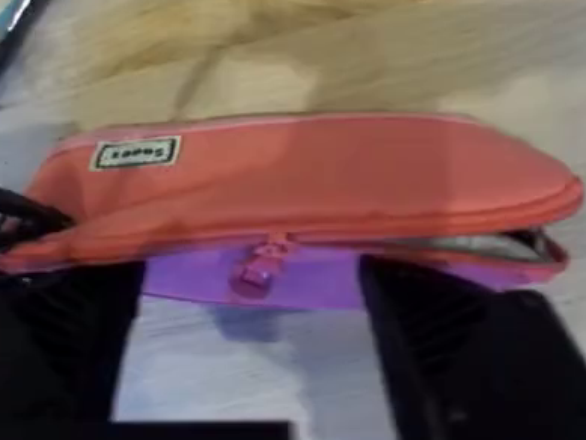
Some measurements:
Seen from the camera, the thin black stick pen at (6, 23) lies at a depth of 25.3 centimeters.
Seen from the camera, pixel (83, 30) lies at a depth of 26.0 centimeters.
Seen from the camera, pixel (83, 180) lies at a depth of 21.6 centimeters.
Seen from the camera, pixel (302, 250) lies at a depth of 20.0 centimeters.
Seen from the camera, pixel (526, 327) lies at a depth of 13.7 centimeters.
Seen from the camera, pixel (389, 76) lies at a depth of 26.7 centimeters.
